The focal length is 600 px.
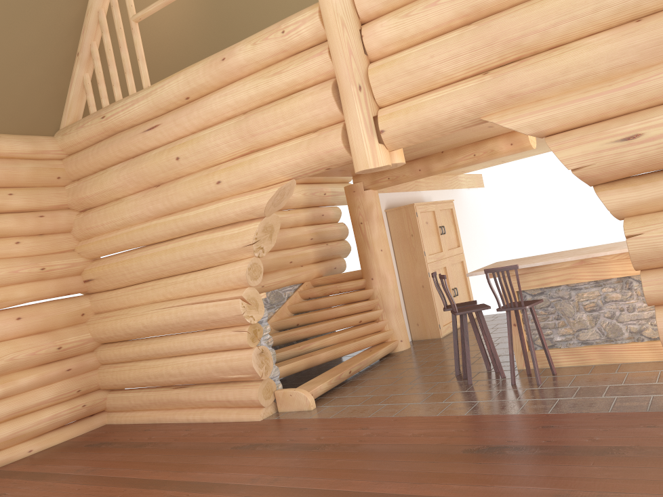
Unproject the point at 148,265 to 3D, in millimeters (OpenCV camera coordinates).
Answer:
(-2495, 227, 8236)

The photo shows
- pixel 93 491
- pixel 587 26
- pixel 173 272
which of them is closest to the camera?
pixel 587 26

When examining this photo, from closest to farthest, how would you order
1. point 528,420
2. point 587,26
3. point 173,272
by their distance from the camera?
point 587,26, point 528,420, point 173,272

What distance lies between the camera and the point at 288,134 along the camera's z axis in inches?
268

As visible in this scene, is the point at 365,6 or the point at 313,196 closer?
the point at 365,6

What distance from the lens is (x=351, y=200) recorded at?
33.3ft

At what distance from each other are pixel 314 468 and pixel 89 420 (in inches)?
195

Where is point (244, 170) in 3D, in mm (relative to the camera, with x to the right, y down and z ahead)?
(-1023, -912, 7084)

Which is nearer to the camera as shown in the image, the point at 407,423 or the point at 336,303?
the point at 407,423

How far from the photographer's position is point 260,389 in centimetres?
739

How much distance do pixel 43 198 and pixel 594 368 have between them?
764cm

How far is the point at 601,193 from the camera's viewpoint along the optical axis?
200 inches

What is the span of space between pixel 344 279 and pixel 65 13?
19.2 ft

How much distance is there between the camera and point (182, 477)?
5.78 meters

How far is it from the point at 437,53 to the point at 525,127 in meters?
1.09

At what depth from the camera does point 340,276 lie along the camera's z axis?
10.5m

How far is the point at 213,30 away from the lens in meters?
10.5

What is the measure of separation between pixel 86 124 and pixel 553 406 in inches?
281

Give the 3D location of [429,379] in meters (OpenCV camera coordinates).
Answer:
(1.25, 1.68, 7.66)

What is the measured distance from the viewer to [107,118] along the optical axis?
837 centimetres

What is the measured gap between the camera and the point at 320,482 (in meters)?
4.93

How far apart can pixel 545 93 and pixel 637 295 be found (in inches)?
106

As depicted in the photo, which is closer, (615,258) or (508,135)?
(615,258)
